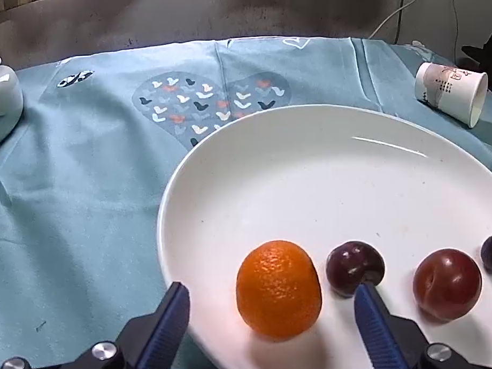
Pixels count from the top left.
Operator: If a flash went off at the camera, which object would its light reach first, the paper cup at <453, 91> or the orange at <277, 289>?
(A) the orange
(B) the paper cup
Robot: A
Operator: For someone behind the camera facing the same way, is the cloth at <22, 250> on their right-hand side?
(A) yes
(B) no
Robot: B
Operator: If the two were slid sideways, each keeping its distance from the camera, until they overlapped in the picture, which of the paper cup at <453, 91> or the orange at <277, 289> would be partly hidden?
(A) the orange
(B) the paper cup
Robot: B
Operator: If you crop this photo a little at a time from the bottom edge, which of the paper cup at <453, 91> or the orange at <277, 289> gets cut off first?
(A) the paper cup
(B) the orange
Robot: B
